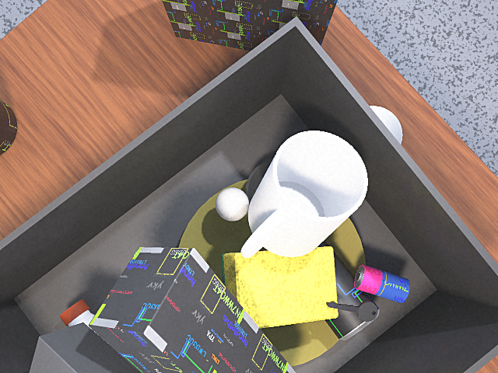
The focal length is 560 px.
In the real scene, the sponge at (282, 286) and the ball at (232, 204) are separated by 9.8 centimeters, point to point.
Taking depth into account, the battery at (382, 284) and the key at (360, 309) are 3.9 centimeters apart.
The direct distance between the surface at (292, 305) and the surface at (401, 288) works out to 11.9 centimeters.
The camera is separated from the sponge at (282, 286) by 52.4 centimeters.
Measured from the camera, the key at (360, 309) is 54.3 centimeters away.
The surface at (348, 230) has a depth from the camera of 62.7 centimeters.
